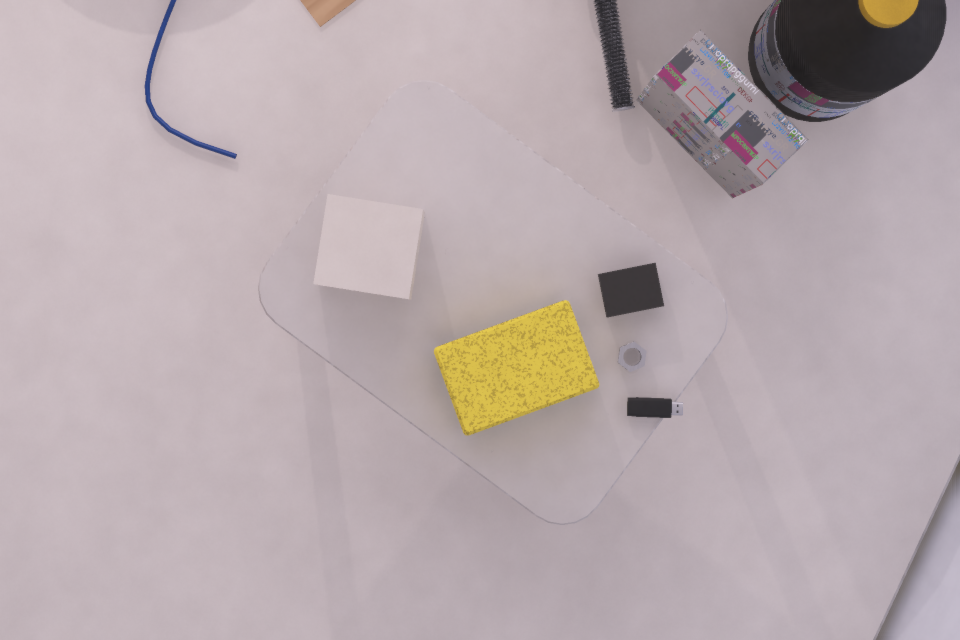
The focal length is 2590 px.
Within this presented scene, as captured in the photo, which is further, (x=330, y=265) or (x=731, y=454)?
(x=731, y=454)

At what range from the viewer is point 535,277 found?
5.150ft

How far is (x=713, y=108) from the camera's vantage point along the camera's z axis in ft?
4.947

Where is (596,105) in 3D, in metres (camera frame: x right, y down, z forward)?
(0.076, -0.140, 1.692)

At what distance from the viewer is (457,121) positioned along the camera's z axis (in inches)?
61.80

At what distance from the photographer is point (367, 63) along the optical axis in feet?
5.551

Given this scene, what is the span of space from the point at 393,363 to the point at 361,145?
0.134 meters

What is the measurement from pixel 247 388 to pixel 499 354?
0.749ft

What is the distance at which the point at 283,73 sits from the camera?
1.692 m

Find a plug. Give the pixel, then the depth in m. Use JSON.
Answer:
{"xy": [653, 407], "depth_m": 1.563}

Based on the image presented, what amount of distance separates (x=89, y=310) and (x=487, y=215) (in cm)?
29.3

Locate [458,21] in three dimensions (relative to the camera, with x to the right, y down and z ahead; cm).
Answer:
(-1.4, -19.5, 169.2)

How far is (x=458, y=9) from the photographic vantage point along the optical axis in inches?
66.61

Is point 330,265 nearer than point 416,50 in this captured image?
Yes

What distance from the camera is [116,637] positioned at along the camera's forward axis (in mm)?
1693

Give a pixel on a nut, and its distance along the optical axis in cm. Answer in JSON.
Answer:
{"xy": [639, 363], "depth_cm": 156.1}

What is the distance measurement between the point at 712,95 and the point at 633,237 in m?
0.110

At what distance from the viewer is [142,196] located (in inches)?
66.62
